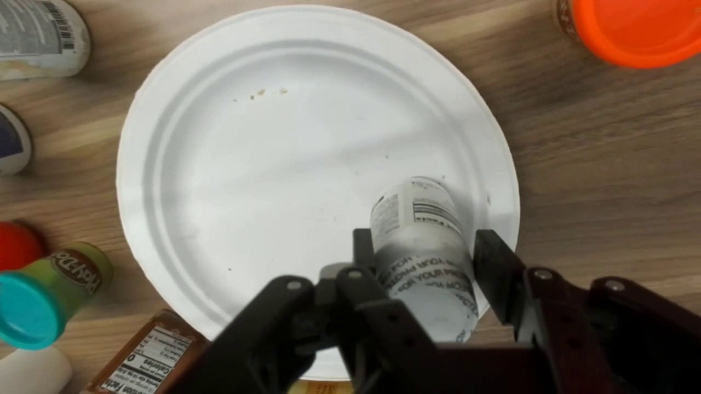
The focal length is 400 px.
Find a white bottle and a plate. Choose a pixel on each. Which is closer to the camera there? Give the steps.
White bottle: pixel (419, 210), depth ≈ 17.6 cm
Plate: pixel (263, 169), depth ≈ 23.3 cm
Depths: 17.6 < 23.3
Closer: white bottle
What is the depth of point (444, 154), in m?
0.207
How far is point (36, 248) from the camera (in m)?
0.268
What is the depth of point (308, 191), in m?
0.234
